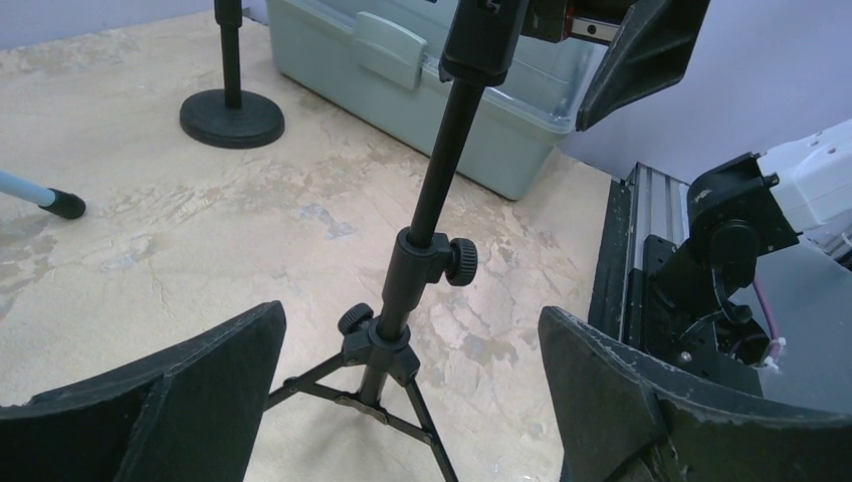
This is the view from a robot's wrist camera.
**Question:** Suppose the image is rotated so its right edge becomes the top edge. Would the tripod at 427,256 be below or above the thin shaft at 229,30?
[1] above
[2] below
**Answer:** 1

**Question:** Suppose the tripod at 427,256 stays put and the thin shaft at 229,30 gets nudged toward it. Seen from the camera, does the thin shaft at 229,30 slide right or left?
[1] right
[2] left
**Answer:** 1

